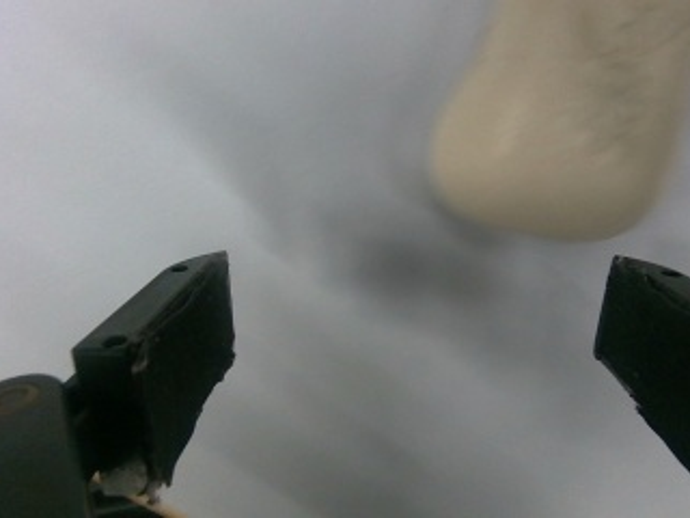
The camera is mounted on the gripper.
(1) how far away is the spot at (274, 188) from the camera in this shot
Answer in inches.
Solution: 5.0 inches
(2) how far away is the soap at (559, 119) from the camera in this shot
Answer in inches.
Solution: 3.4 inches
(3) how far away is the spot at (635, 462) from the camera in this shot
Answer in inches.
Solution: 6.0 inches
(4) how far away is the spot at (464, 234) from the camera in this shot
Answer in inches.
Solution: 5.1 inches
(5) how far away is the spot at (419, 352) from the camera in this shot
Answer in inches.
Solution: 5.7 inches
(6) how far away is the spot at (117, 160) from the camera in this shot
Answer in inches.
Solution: 5.1 inches
